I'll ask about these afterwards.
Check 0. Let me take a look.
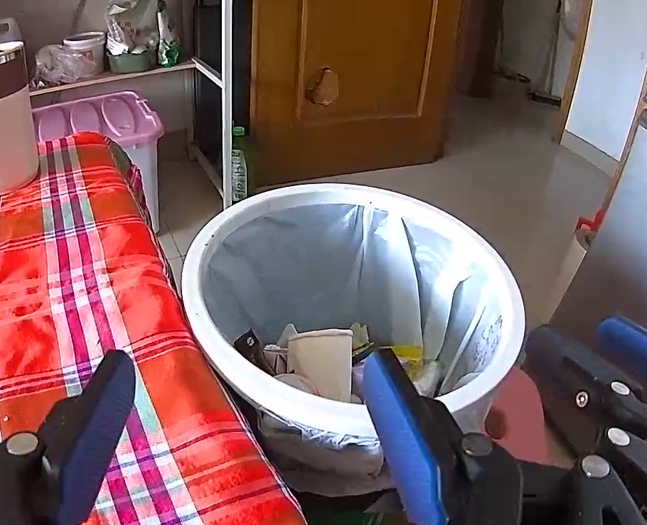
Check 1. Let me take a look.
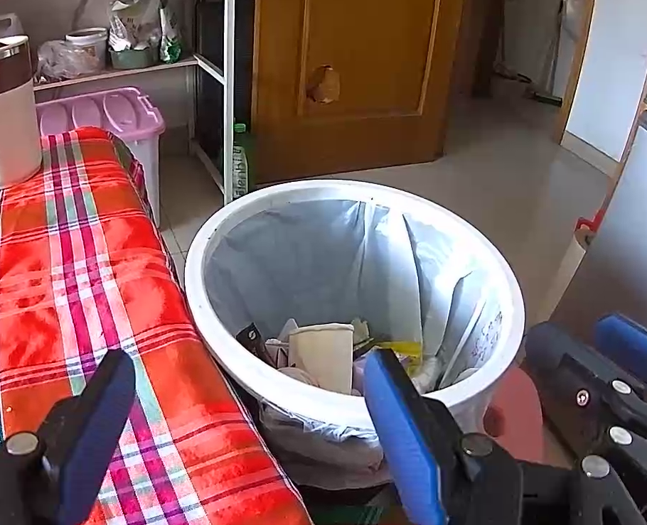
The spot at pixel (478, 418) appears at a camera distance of 28.5 centimeters.
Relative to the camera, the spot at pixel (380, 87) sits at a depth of 137.1 centimeters.
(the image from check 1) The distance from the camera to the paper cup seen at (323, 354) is 31.2 centimeters.
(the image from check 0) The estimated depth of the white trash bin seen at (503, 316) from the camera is 29.4 centimeters.
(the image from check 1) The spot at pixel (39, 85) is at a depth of 94.4 centimeters.
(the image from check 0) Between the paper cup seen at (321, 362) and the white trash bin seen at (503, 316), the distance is 13.4 centimeters.
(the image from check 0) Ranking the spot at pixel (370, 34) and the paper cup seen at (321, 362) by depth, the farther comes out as the spot at pixel (370, 34).
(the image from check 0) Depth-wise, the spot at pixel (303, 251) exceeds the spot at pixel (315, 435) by 17.8 centimeters.
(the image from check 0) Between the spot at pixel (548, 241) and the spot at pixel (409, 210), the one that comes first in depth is the spot at pixel (409, 210).
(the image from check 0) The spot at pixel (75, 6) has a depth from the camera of 100.2 centimeters.
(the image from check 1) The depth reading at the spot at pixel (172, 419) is 19.6 centimeters.
